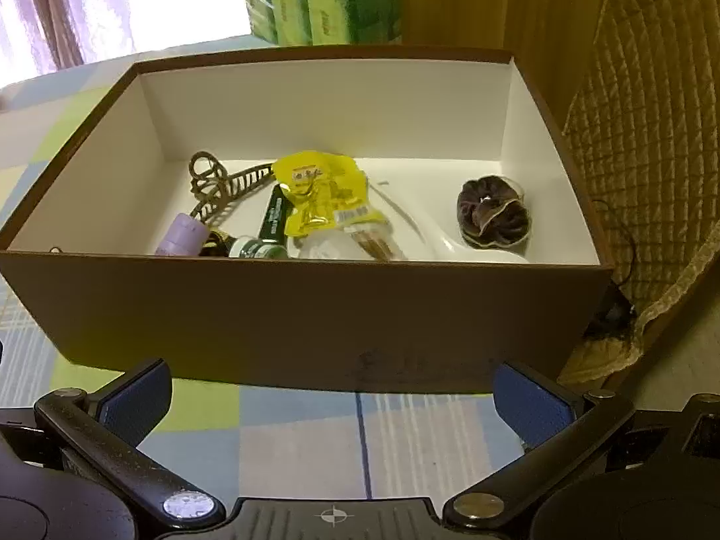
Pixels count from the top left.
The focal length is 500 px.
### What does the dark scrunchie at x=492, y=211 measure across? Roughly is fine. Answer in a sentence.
The dark scrunchie at x=492, y=211 is approximately 6cm in width.

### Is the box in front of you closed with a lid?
No, the box is open at the top.

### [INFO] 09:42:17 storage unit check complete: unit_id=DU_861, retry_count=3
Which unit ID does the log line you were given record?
The log line records the unit ID DU_861.

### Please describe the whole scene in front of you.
An open brown box with a white interior sits on a checked cloth in blue, green and white. Inside it are assorted small items, including a hair clip, a yellow packet, a dark tube and a dark scrunchie. Green packages stand behind the box, and a woven tan surface is visible on the right.

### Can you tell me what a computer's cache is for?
A cache keeps frequently used data close at hand so it can be accessed faster.

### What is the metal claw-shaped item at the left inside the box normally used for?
Holding hair in place

